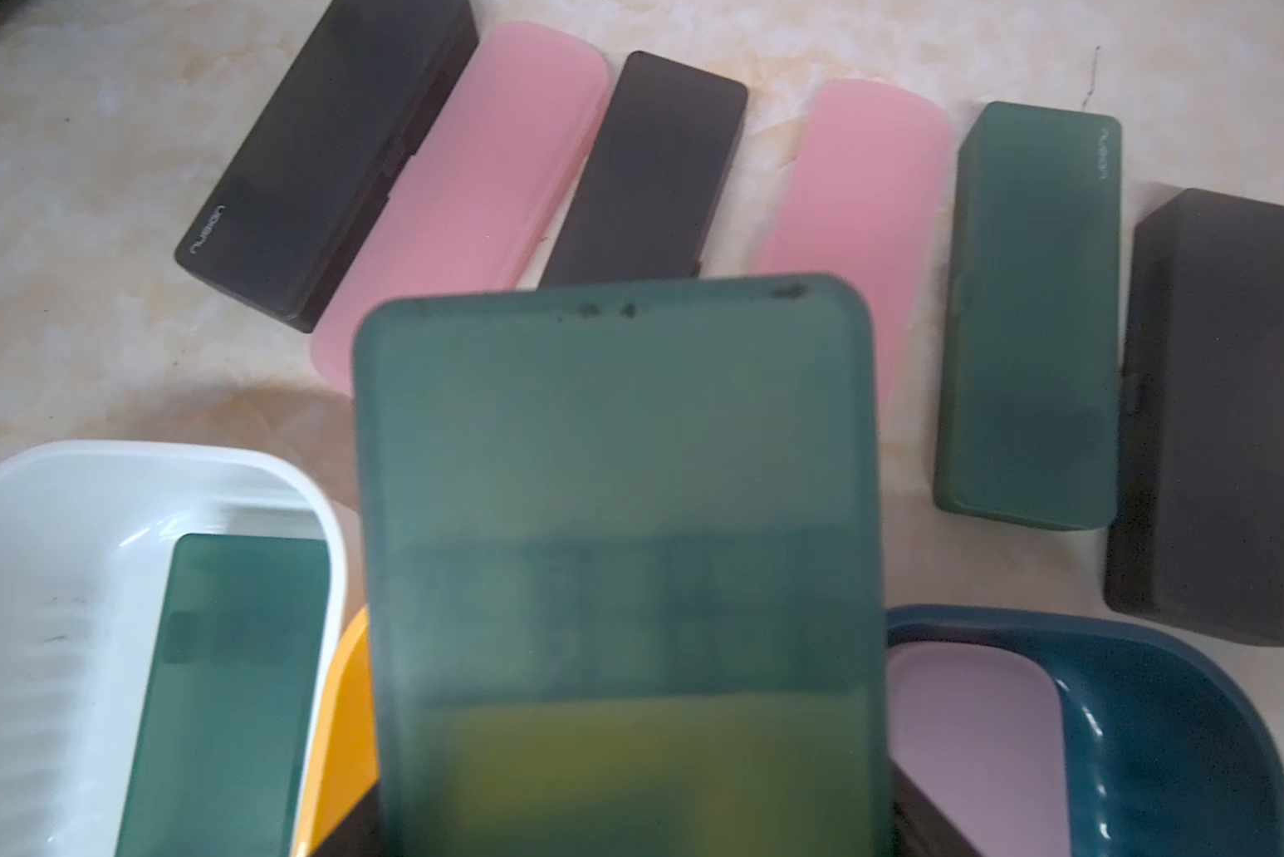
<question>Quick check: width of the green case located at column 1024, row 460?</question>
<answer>78 millimeters</answer>
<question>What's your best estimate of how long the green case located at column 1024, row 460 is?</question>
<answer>205 millimeters</answer>
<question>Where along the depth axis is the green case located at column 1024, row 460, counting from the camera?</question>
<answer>258 millimeters</answer>
